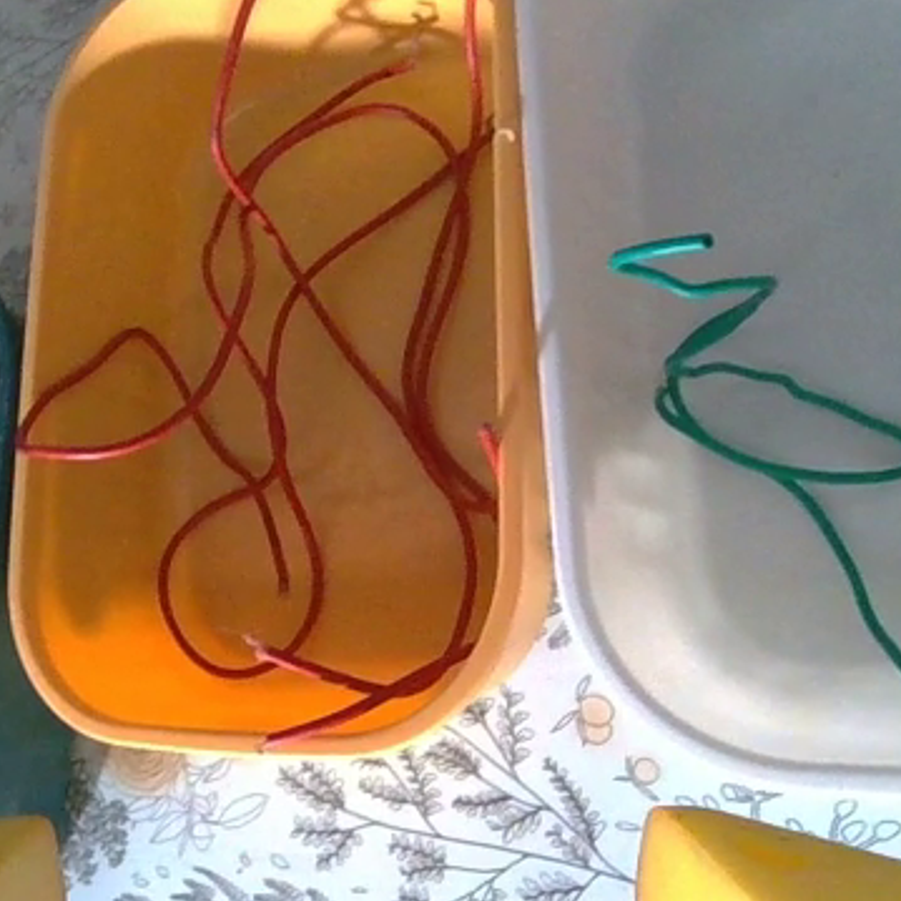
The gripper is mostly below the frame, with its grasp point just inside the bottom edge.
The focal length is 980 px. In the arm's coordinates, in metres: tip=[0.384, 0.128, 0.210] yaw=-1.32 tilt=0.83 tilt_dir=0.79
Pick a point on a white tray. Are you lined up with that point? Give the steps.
White tray: at (819, 76)
Where the gripper would land if it went straight down: (707, 774)
Gap right in the image ~ 0.052 m
Gap up in the image ~ 0.186 m
Image right, in the arm's axes = (cos(yaw), sin(yaw)) = (cos(-1.32), sin(-1.32)) = (0.248, -0.969)
Image up, in the arm's axes = (-sin(yaw), cos(yaw)) = (0.969, 0.248)
Move = gap right * image right + gap up * image up = 0.052 * (0.248, -0.969) + 0.186 * (0.969, 0.248) = (0.193, -0.004) m
Goal = tip + move = (0.384, 0.128) + (0.193, -0.004) = (0.577, 0.124) m
Length of the move = sqrt(0.193**2 + (-0.004)**2) = 0.193 m
Lined up (within 0.02 m)? 0.193 >= 0.02, so no
